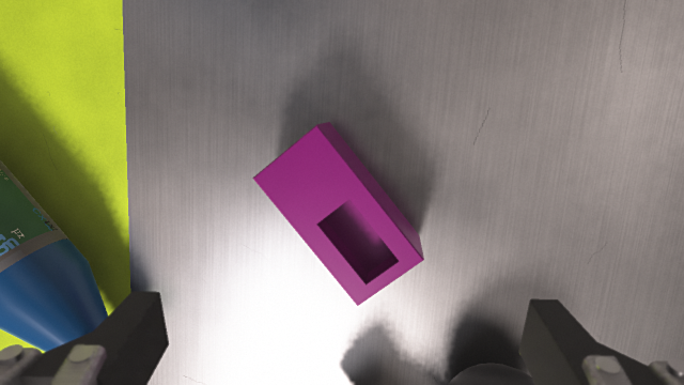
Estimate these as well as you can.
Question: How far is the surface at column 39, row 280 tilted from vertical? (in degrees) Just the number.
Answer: 40

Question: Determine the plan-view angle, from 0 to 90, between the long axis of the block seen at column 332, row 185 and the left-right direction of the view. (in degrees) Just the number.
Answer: 51

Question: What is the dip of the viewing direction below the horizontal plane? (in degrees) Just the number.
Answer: 77

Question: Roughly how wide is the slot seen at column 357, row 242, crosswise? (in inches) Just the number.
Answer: 0.7

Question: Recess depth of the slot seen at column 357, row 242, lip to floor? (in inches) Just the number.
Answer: 0.5

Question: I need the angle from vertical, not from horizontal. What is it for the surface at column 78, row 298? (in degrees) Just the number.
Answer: 16

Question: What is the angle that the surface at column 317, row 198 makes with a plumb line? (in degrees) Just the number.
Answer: 90

